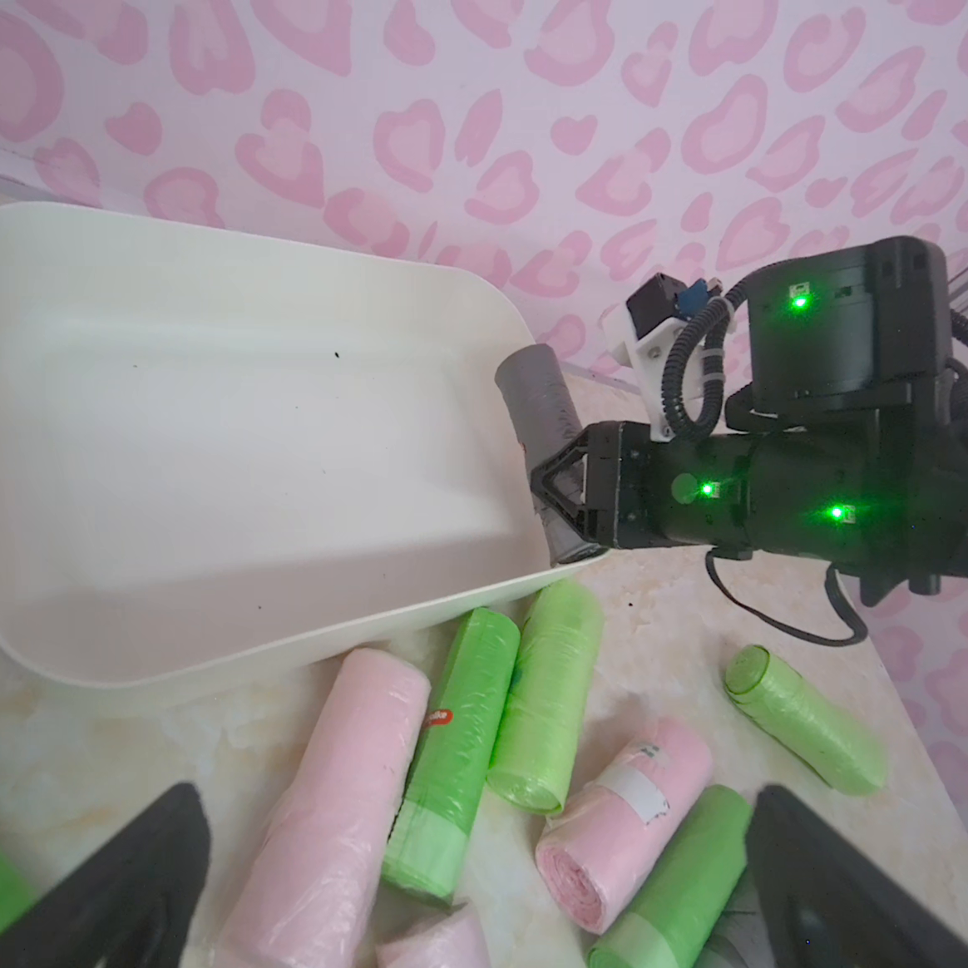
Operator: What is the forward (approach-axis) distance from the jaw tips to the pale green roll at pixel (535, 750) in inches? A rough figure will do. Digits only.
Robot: 6
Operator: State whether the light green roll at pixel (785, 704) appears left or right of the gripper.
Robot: right
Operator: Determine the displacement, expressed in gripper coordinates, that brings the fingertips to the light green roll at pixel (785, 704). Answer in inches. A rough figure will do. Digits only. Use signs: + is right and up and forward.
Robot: (10, -10, 11)
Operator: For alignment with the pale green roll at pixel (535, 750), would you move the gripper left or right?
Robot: right
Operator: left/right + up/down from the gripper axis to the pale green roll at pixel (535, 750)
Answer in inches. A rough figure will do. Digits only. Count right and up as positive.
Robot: (1, -7)
